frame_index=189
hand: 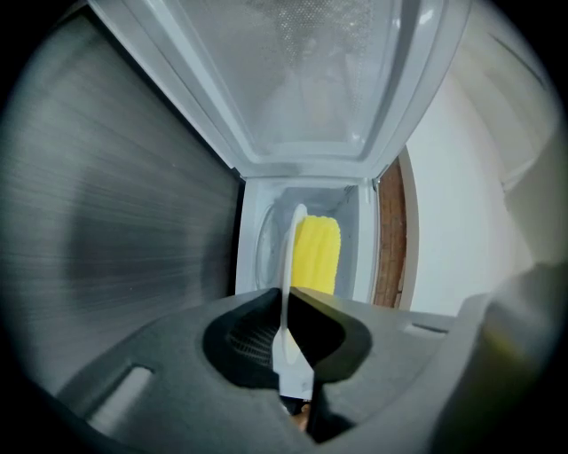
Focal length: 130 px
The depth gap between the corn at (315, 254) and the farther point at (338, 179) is 0.07 meters.
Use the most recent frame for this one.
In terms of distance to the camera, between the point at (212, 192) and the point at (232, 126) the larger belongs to the point at (212, 192).
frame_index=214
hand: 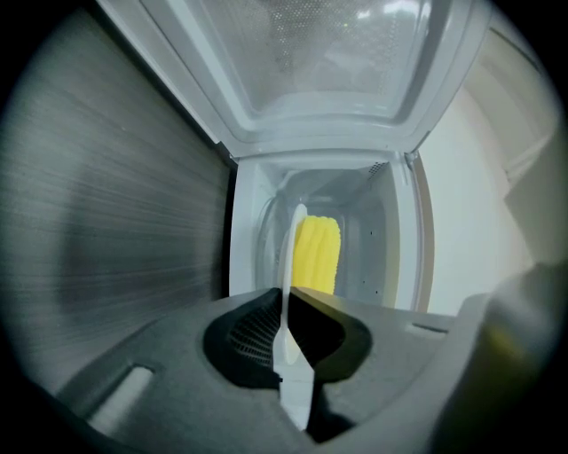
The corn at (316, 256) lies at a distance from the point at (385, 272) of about 0.11 meters.
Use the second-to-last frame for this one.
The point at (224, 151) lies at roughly 0.16 meters from the camera.
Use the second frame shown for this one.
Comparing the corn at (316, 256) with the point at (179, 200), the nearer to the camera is the point at (179, 200).
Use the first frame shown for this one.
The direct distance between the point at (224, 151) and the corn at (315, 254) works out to 0.18 meters.
